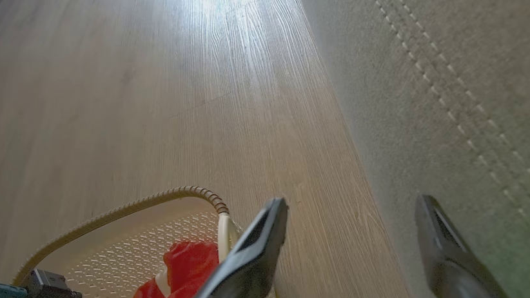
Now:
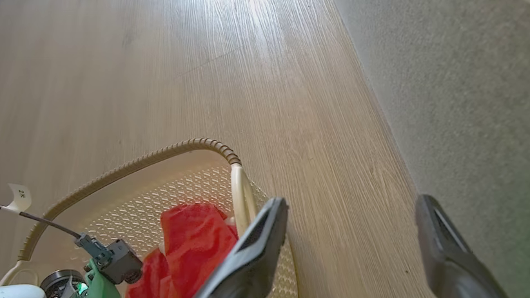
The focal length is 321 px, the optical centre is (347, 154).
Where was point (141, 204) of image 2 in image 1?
[129, 247]
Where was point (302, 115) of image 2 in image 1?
[292, 158]
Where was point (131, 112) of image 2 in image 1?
[125, 150]
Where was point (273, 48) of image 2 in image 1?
[266, 93]
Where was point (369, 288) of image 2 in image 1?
out of view
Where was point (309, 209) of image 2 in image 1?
[295, 252]
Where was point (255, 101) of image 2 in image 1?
[246, 143]
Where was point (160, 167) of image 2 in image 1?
[151, 211]
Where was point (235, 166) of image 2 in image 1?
[222, 215]
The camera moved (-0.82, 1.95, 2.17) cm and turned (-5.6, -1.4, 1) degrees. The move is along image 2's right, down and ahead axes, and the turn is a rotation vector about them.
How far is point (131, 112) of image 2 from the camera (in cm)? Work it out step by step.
Match in image 1: (125, 150)
Lens distortion: small
Corrected for the turn = (125, 150) rotated by (5.6, 1.4, -1) degrees = (135, 123)
Shift in y = 123 - 112 = 11 px
Pixels from centre = 123 - 154 = -31 px
Depth = (focal length * move down - pixels from centre * move ahead) / shift = (321 * 1.95 - (-31) * 2.17) / 11 = (625.95 - (-67.27)) / 11 = 693.22 / 11 = 63.0 cm
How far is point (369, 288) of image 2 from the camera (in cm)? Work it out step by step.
Match in image 1: out of view, so can't triangulate
Estimated depth ~ 37.9 cm
